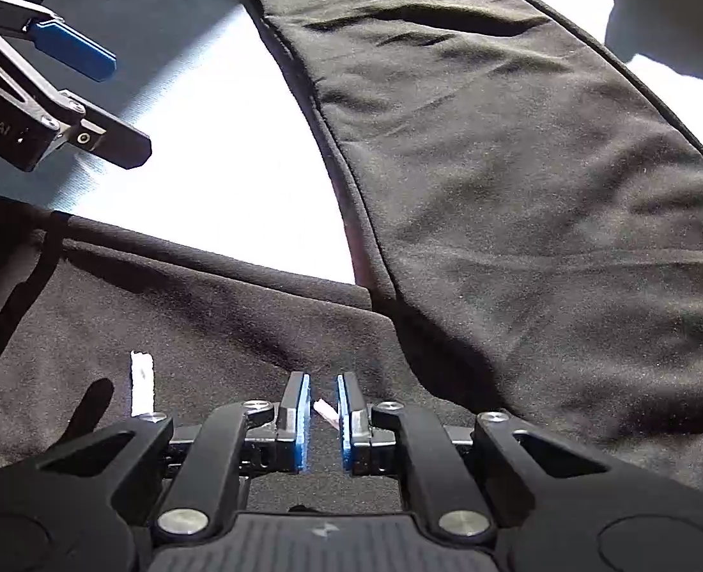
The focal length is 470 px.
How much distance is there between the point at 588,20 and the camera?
0.32 m

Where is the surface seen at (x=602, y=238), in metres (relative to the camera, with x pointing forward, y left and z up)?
(0.232, -0.135, 0.024)

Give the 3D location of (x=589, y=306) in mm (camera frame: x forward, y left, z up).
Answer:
(215, -117, -10)

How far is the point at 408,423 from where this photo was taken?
0.09 meters

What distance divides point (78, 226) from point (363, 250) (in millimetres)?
149

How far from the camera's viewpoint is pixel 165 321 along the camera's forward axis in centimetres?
20.7

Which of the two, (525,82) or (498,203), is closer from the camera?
(498,203)

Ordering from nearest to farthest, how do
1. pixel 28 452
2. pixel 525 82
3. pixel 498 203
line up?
pixel 28 452
pixel 498 203
pixel 525 82

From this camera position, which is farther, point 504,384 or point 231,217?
point 231,217

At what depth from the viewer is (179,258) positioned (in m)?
0.22

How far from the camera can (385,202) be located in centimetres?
23.7

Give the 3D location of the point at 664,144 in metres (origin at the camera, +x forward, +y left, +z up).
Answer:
(0.261, -0.211, 0.092)

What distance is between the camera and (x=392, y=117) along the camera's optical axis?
0.26 meters

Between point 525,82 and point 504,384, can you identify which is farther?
point 525,82

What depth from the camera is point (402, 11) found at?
30.5 cm

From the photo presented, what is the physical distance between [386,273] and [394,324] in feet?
0.08

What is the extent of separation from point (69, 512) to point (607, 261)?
0.25 m

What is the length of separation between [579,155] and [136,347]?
26.1 cm

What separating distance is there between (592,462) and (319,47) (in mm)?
289

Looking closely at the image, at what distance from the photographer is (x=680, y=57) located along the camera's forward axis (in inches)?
12.27

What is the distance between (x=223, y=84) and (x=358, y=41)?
0.308ft

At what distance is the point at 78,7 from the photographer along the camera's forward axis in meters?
0.32

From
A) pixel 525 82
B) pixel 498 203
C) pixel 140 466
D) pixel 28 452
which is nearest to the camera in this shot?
pixel 140 466
